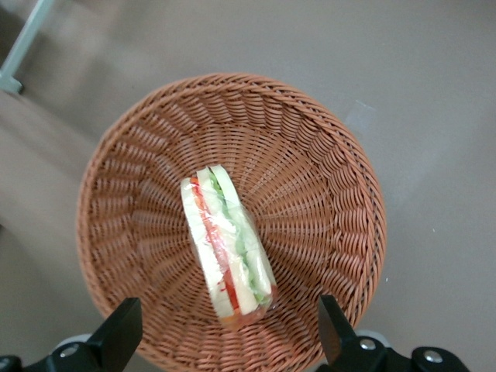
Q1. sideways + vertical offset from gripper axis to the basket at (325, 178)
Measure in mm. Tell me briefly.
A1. Roughly 91 mm right and 39 mm up.

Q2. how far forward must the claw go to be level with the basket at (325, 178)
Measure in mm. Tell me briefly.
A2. 159 mm along the approach axis.

